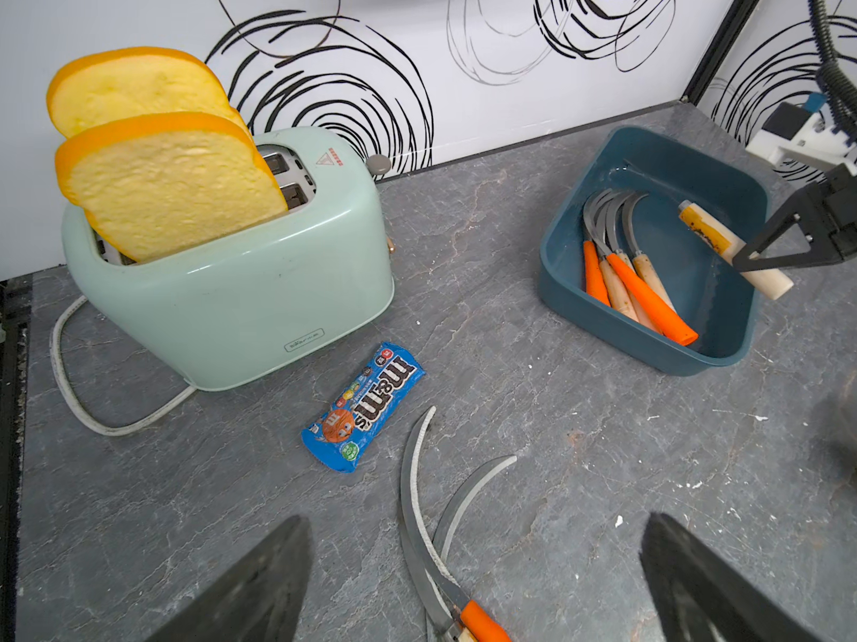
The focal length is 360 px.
The gap between the jaw tips and the wooden-handled sickle located at (711, 234) is about 0.42 meters.
